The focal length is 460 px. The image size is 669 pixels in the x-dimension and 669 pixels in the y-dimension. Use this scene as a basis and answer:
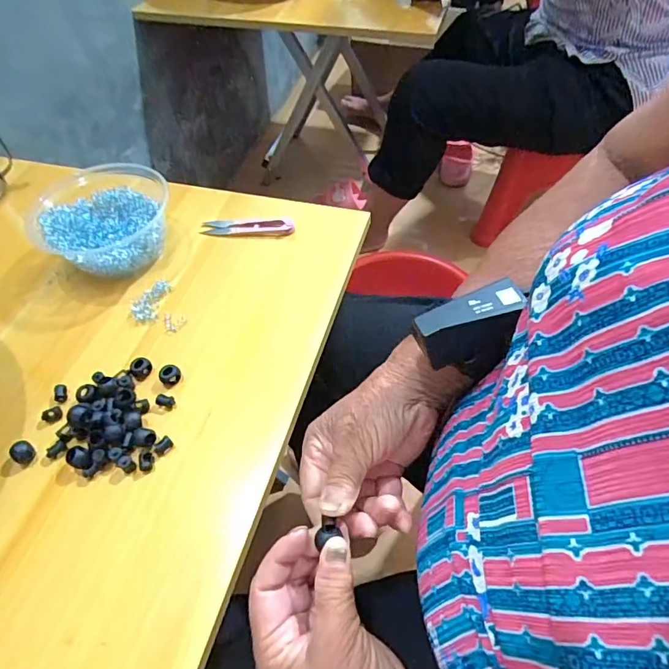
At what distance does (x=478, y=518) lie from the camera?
9.09 inches

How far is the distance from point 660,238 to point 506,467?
113 mm

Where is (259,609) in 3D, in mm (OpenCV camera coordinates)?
(-45, 164, 277)

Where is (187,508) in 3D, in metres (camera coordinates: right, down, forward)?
(-0.109, 0.130, 0.346)

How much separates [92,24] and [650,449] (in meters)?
1.003

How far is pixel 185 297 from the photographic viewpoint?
0.451 metres

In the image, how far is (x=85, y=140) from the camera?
84.1cm

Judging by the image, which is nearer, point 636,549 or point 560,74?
point 636,549

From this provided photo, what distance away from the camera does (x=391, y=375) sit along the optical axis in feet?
1.071

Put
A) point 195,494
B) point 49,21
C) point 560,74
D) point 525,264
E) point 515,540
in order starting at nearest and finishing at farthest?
1. point 515,540
2. point 525,264
3. point 195,494
4. point 49,21
5. point 560,74

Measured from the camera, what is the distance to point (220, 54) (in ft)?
3.707

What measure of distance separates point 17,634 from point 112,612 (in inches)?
2.31

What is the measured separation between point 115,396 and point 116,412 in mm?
18

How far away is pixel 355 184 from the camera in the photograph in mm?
1295

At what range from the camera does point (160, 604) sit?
309 millimetres

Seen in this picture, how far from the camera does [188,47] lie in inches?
40.37

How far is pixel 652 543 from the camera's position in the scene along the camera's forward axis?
0.464 ft

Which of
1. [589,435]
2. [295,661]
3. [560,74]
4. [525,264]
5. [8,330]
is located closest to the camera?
[589,435]

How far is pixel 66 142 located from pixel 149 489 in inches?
28.31

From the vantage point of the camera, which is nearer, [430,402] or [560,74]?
[430,402]

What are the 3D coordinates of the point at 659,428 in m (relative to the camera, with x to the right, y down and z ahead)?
(0.104, 0.030, 0.149)

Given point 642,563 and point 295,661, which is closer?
point 642,563

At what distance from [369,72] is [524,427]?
1.329m
